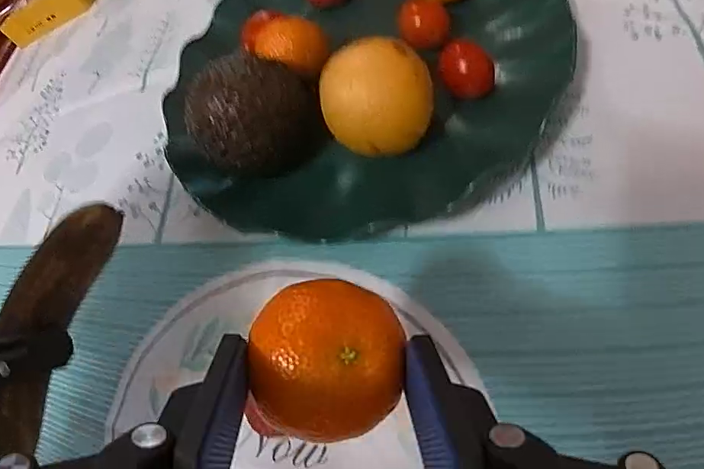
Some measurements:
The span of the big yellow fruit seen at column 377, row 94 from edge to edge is 4.9 centimetres.
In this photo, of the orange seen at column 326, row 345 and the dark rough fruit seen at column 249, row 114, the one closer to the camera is the orange.
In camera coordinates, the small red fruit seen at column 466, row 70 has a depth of 20.4 centimetres.
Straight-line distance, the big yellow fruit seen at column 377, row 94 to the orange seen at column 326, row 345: 11.5 centimetres.
